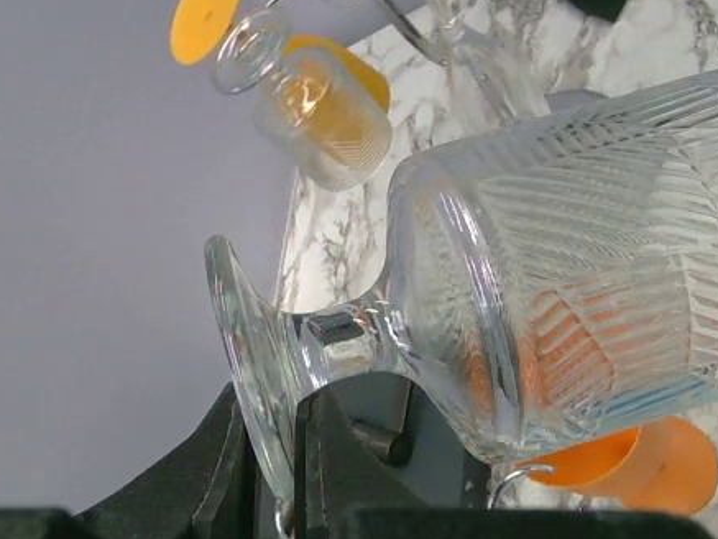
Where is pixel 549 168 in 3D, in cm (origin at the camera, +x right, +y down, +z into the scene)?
(3.4, -1.8, 11.8)

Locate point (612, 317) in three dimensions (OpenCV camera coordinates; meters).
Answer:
(0.043, 0.008, 0.112)

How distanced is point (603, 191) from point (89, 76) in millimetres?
708

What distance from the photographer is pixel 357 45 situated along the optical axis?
0.936 m

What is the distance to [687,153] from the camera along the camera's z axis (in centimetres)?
11.9

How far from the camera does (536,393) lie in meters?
0.113

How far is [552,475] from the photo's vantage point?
0.355 metres

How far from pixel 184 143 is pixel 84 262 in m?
0.209

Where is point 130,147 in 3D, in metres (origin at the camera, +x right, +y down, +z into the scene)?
(-0.260, -0.139, 0.727)

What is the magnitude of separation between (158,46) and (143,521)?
2.647 ft

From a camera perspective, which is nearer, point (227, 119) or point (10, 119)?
point (10, 119)

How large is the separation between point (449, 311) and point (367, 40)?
869 mm

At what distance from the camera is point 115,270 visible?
0.683 metres

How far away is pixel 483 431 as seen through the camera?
0.121m

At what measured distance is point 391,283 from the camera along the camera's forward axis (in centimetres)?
12.8

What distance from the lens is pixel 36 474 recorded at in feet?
1.890

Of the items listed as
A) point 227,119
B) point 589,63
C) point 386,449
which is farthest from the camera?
point 227,119

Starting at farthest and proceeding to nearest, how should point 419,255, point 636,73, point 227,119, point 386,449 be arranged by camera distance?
point 227,119
point 636,73
point 386,449
point 419,255

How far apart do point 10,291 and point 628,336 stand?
0.613 metres

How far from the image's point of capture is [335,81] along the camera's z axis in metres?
0.415

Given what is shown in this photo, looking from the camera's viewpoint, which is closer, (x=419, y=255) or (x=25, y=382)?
(x=419, y=255)

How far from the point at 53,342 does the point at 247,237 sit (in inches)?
11.47
